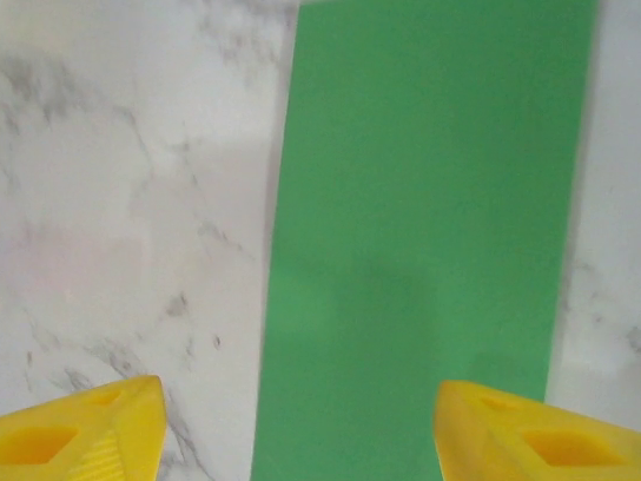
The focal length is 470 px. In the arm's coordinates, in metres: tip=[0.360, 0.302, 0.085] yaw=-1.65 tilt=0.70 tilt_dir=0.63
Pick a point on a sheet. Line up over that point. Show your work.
Sheet: at (428, 231)
Going straight down, the gripper lands at: (405, 345)
Offset right in the picture ≈ 0.009 m
Offset up in the picture ≈ 0.039 m
Picture right, in the arm's axes = (cos(yaw), sin(yaw)) = (cos(-1.65), sin(-1.65)) = (-0.079, -0.997)
Picture up, in the arm's axes = (-sin(yaw), cos(yaw)) = (0.997, -0.079)
Move = offset right × picture right + offset up × picture up = 0.009 × (-0.079, -0.997) + 0.039 × (0.997, -0.079) = (0.038, -0.012) m
Goal = tip + move = (0.360, 0.302) + (0.038, -0.012) = (0.398, 0.290) m
Distance to move = √(0.038² + (-0.012)²) = 0.040 m
Lined up to begin with (within 0.02 m)? 0.040 ≥ 0.02, so no
